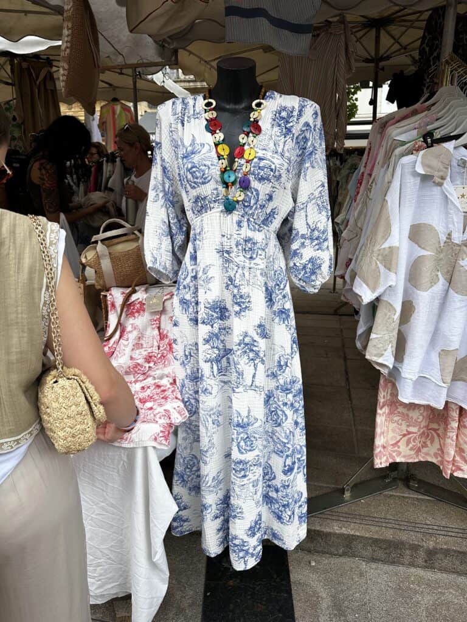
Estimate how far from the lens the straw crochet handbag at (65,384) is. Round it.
1.3 m

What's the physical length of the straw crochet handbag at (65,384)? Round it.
0.5 m

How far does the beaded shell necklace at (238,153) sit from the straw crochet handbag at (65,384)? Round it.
0.9 m

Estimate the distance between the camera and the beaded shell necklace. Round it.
1.9 m

